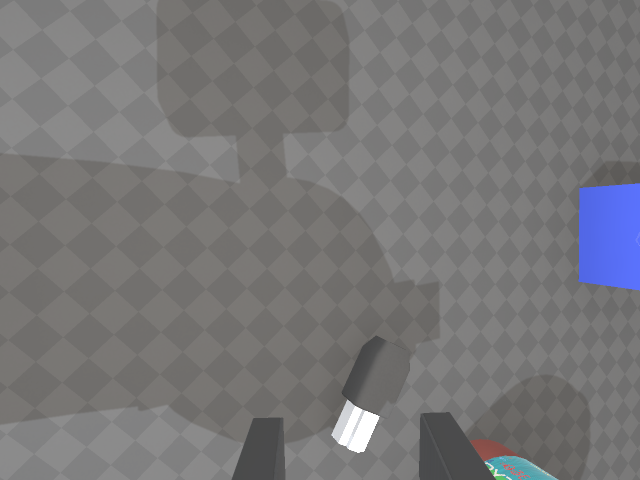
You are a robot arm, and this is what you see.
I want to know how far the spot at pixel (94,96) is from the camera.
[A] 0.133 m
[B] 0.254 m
A
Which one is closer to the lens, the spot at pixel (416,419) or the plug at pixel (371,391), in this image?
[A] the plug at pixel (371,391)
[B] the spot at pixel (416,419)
A
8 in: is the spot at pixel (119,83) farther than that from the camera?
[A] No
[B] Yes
A
